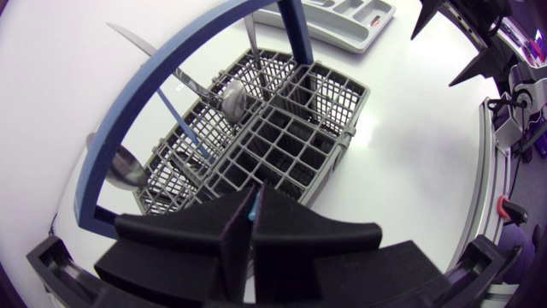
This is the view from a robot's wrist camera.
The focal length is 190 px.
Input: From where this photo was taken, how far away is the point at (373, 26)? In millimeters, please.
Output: Estimated at 360 millimeters.
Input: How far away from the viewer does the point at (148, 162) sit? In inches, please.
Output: It's about 6.8 inches away.
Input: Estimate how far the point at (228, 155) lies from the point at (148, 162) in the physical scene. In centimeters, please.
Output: I get 9.4 centimeters.
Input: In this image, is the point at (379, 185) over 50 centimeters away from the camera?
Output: Nope
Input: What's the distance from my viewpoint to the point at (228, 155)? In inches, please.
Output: Around 6.1 inches.
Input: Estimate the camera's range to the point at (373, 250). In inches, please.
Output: Somewhere near 1.5 inches.
